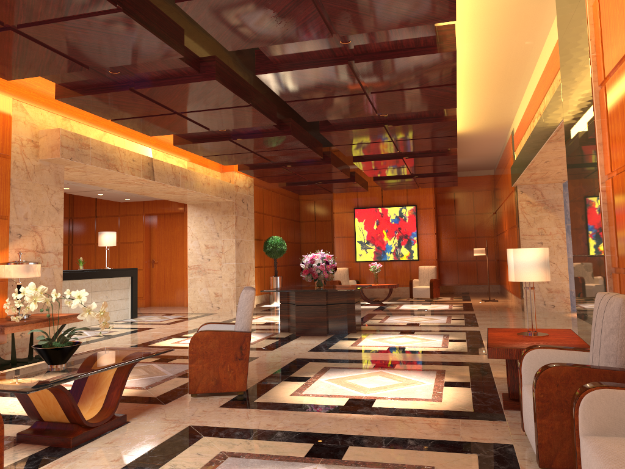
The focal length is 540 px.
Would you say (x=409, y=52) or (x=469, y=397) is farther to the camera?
(x=409, y=52)

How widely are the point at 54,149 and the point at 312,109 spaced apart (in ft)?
12.1

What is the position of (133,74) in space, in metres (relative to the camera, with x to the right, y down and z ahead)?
(-2.03, -1.58, 6.16)

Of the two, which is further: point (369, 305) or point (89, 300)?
point (369, 305)

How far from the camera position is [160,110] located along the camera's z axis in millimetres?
7283

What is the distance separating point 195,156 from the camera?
12.3 m

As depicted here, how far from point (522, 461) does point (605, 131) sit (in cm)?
290

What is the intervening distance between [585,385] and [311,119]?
19.5ft

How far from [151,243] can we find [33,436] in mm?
12497

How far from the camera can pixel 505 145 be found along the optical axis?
14174 mm

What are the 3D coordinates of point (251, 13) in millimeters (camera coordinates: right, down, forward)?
(-507, -1667, 4516)

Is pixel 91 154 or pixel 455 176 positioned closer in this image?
pixel 91 154

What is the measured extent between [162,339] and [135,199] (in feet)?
21.4

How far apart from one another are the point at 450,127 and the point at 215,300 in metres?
7.51

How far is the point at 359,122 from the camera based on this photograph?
8.58m

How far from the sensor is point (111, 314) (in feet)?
38.3

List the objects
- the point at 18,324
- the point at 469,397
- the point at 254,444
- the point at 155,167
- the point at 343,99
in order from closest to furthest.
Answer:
the point at 254,444
the point at 469,397
the point at 18,324
the point at 343,99
the point at 155,167

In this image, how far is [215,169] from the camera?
13309 mm

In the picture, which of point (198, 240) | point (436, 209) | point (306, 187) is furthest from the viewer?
point (436, 209)

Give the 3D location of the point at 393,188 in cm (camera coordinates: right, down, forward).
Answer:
(241, -72, 1599)

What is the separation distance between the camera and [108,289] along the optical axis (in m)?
11.6

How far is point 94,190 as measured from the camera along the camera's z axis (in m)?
12.5

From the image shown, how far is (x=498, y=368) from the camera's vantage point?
5847 mm
